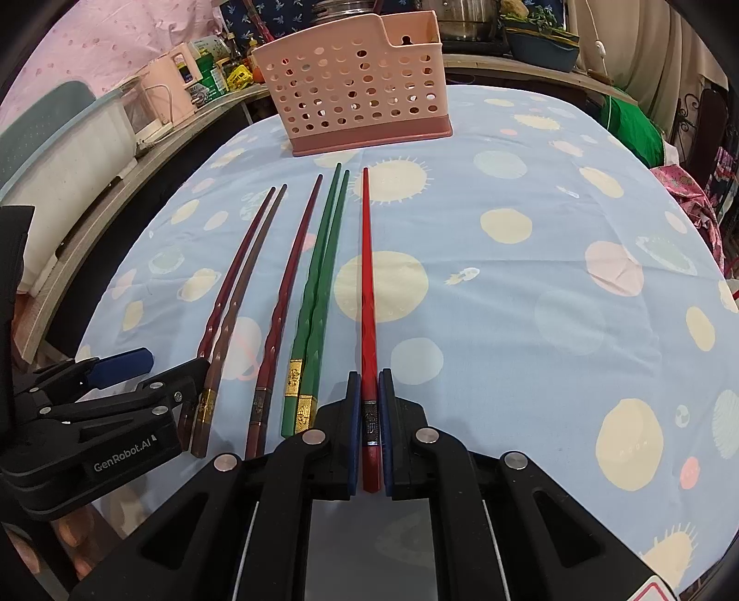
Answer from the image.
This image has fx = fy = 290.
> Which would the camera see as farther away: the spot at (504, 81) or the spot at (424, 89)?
The spot at (504, 81)
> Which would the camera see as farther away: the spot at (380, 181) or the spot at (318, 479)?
The spot at (380, 181)
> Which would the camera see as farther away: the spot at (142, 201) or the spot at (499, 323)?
The spot at (142, 201)
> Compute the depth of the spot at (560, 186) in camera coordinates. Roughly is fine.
About 179mm
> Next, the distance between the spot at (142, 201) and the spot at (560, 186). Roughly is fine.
About 795mm
